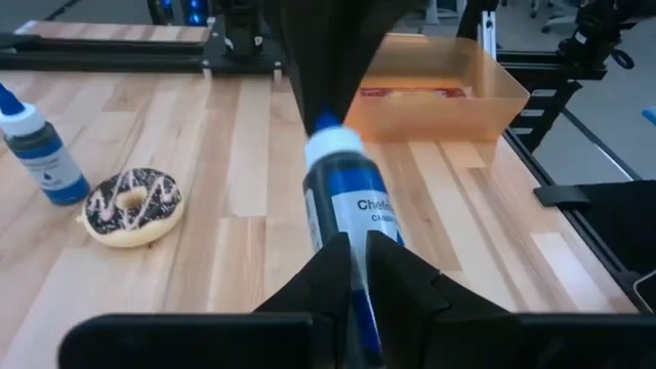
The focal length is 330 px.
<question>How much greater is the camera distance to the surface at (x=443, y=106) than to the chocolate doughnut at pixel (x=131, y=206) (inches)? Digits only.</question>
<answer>3.9</answer>
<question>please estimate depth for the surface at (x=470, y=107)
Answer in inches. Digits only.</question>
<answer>15.7</answer>
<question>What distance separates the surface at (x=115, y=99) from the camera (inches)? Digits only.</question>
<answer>17.9</answer>
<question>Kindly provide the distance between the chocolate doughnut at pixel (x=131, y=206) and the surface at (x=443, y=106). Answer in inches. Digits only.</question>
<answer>13.6</answer>
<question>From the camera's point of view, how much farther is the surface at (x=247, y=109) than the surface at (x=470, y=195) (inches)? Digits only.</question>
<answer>3.5</answer>
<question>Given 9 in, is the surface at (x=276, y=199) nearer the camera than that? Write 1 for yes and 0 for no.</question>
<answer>0</answer>
